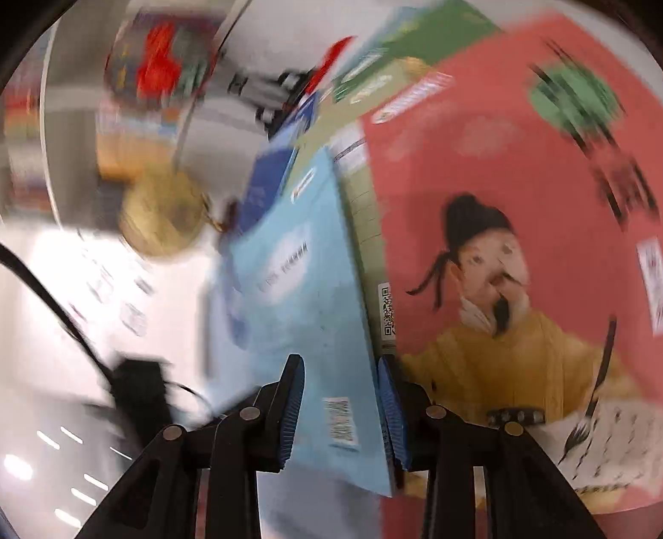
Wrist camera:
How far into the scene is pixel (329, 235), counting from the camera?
Estimated at 6.6 in.

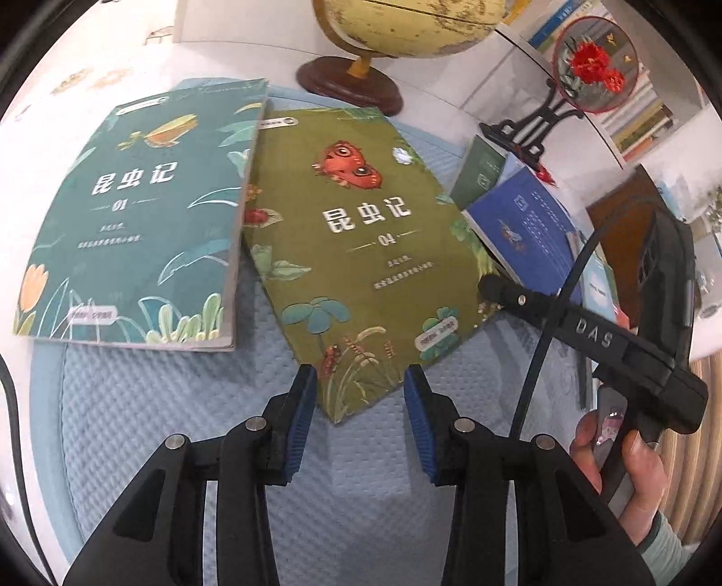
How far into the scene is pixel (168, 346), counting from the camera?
Estimated at 3.9 in.

